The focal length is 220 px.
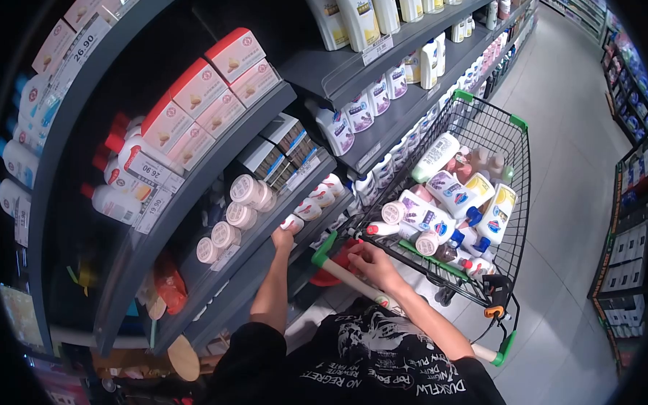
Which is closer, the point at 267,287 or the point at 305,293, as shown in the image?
the point at 267,287

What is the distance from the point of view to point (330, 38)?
0.429 m

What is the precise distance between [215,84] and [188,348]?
40.74 inches

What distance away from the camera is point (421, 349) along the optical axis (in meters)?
0.260

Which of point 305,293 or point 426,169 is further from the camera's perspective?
point 305,293

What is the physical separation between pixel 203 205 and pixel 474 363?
0.704m

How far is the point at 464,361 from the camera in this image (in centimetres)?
25.1

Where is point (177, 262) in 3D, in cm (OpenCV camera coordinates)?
(-47.7, 19.6, 59.1)

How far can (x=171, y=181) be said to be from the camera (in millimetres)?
289

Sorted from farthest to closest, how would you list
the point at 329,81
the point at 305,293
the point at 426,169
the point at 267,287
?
the point at 305,293 > the point at 426,169 > the point at 267,287 > the point at 329,81

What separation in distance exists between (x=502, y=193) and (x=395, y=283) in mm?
519

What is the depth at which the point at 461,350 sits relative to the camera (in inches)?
10.78

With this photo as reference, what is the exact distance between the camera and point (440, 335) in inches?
11.87

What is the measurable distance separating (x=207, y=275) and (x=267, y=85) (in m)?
0.467

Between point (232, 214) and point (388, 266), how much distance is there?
14.73 inches

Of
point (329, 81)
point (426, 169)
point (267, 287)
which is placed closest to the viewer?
point (329, 81)

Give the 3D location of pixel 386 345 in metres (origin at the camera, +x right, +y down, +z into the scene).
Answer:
(0.101, 0.235, 0.300)

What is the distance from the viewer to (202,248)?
19.97 inches

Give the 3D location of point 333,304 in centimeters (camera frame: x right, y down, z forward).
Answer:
(6.0, 63.8, 129.2)

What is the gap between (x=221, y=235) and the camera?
50.1cm

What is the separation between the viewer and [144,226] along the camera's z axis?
0.289m

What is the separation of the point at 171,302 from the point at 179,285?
6.0cm

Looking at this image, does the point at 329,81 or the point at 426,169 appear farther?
the point at 426,169
